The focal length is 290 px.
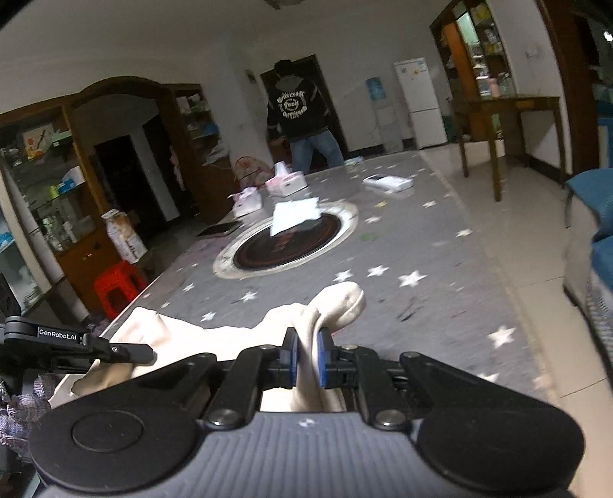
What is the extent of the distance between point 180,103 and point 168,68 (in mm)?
602

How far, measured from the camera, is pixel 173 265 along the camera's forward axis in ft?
2.252

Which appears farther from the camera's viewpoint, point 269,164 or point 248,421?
point 269,164

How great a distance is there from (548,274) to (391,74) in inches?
163.16

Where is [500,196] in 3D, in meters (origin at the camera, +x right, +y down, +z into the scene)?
(1.499, -0.529, 1.772)

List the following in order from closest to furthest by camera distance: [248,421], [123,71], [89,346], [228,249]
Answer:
[248,421] < [89,346] < [228,249] < [123,71]

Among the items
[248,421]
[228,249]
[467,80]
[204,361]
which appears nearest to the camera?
[248,421]

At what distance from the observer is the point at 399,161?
84.0cm

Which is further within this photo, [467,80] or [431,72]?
[431,72]

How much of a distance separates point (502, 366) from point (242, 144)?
4479mm

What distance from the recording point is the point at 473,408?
0.171 ft

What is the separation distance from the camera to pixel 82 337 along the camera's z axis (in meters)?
0.166

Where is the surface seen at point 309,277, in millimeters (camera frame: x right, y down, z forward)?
(5, 17, 409)

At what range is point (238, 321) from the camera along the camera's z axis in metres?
0.365

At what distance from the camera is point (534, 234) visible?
1.303 m

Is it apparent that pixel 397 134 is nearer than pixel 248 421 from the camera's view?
No

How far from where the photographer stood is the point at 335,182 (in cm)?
85.0

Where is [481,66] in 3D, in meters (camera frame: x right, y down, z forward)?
(2.585, -2.924, 2.823)

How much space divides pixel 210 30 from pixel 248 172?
254.8cm

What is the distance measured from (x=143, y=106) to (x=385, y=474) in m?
5.290

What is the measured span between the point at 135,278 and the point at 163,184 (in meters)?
3.194

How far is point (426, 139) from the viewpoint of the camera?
379.4cm

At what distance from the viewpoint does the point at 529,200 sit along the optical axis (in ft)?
5.396
